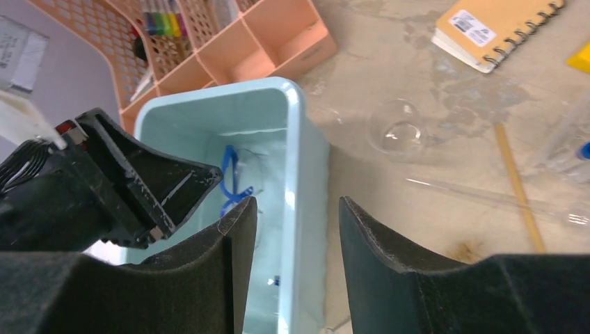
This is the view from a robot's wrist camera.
L/R of the teal tub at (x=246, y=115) w.r.t. gripper: left
left or right from the jaws to the tan notebook: right
forward gap from fingertips along the tool axis to the teal tub: 7.3 inches
